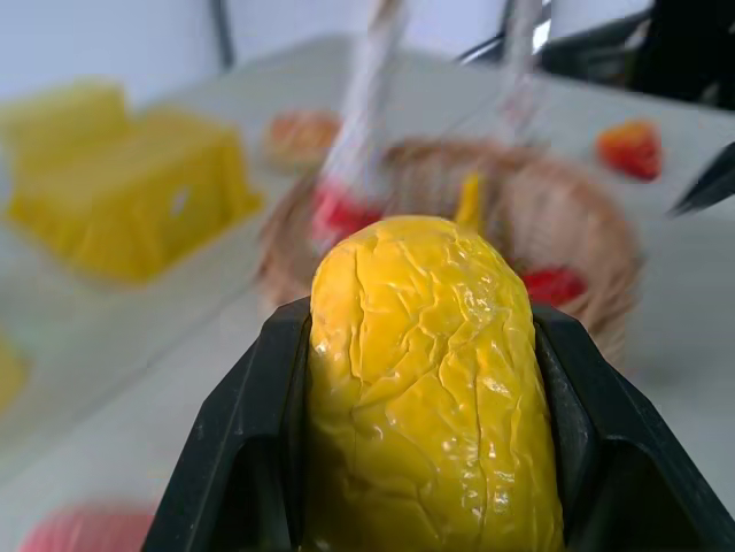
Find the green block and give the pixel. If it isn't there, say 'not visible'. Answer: not visible
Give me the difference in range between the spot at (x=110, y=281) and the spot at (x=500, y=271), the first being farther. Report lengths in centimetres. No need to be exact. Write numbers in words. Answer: twenty-seven centimetres
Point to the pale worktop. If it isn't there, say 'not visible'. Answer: (x=148, y=381)
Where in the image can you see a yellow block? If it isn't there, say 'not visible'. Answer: (x=138, y=191)
